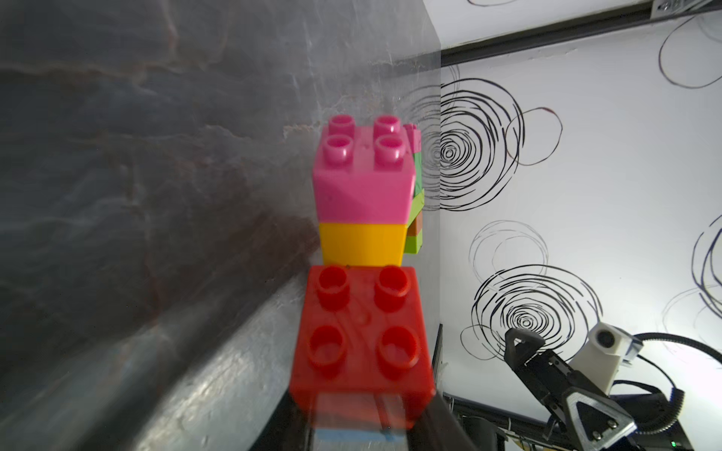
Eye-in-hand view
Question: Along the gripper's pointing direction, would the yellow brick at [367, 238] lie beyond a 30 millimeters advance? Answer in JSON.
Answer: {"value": false}

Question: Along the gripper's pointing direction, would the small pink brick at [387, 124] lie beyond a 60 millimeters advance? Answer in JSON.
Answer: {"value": false}

